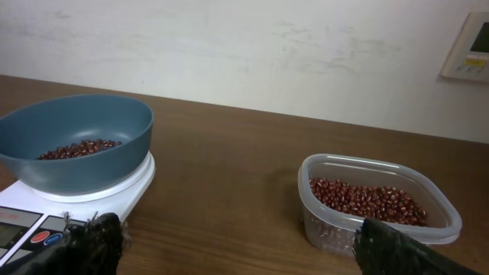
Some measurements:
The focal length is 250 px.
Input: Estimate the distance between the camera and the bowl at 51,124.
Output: ~33.9 centimetres
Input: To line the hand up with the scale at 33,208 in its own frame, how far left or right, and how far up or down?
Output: left: 23.7 centimetres and down: 11.8 centimetres
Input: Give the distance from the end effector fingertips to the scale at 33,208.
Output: ~30.1 centimetres
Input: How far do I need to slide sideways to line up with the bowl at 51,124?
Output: left: 26.5 centimetres
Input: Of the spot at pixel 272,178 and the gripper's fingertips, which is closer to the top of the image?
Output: the spot at pixel 272,178
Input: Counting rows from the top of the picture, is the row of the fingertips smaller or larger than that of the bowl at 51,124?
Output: larger
